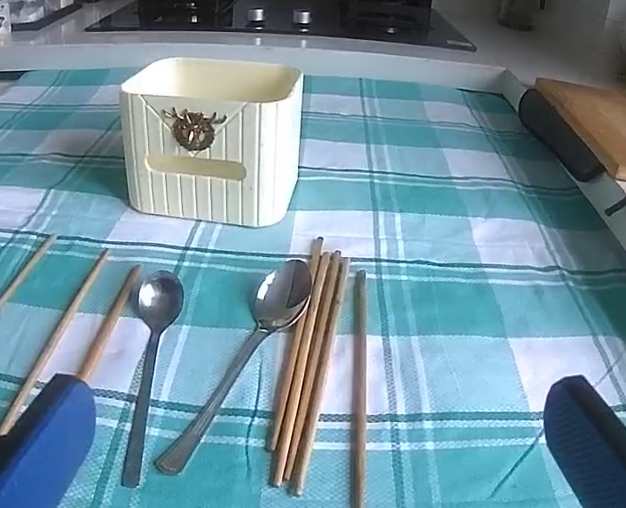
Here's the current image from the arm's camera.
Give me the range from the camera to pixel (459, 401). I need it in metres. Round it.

It's roughly 0.36 metres from the lens.

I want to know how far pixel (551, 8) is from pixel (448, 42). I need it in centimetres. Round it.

Estimated: 40 centimetres.

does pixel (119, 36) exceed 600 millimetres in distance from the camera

yes

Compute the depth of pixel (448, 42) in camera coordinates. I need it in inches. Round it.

Depth: 38 inches.

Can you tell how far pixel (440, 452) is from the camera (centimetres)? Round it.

32 centimetres from the camera.

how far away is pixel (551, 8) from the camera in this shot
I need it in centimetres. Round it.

About 112 centimetres from the camera.

